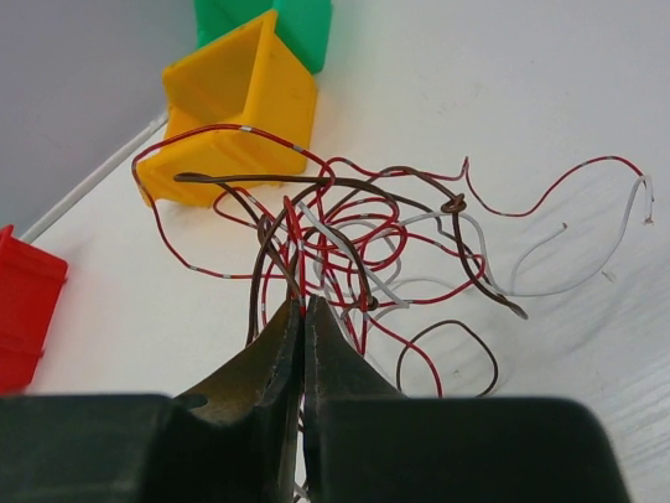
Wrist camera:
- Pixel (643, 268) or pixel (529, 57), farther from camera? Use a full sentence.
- Checking pixel (643, 268) against pixel (529, 57), the farther from the camera turns out to be pixel (529, 57).
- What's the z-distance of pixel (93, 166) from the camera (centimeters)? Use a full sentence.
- As far as I can tell, pixel (93, 166) is 66.2 cm from the camera.
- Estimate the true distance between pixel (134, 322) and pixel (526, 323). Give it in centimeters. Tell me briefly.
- The Euclidean distance from pixel (134, 322) to pixel (526, 323) measures 34.4 cm.
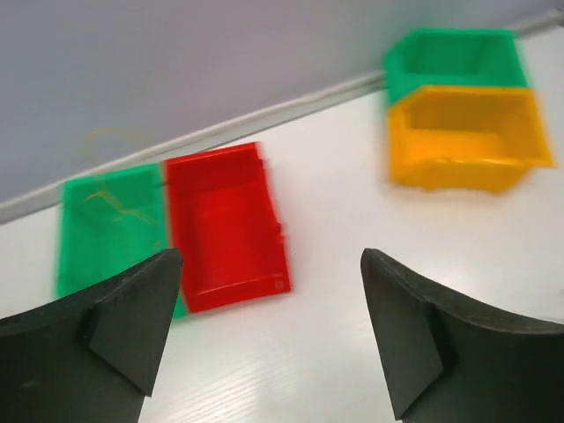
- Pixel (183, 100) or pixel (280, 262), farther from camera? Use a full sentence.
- Checking pixel (183, 100) against pixel (280, 262), the farther from the camera turns out to be pixel (183, 100).
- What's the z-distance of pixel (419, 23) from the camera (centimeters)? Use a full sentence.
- As far as I can tell, pixel (419, 23) is 55.8 cm from the camera.
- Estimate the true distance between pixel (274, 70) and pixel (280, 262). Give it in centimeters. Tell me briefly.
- The Euclidean distance from pixel (274, 70) to pixel (280, 262) measures 29.8 cm.
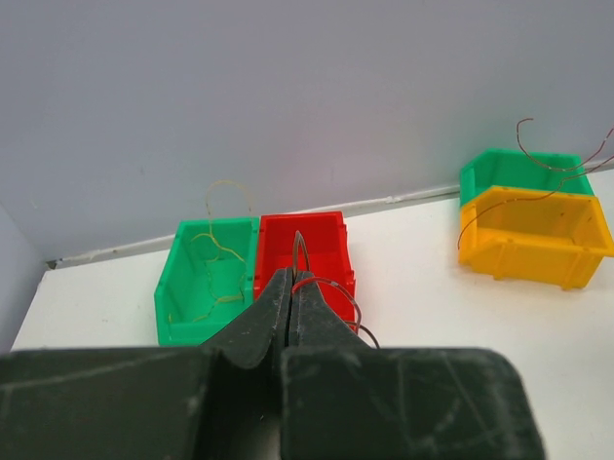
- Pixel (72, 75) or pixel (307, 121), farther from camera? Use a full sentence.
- Checking pixel (72, 75) against pixel (307, 121), the farther from the camera turns out to be pixel (307, 121).
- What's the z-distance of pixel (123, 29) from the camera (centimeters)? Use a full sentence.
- As far as I can tell, pixel (123, 29) is 47.0 cm from the camera.
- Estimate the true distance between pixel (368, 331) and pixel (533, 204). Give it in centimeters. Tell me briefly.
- The Euclidean distance from pixel (368, 331) to pixel (533, 204) measures 31.9 cm.
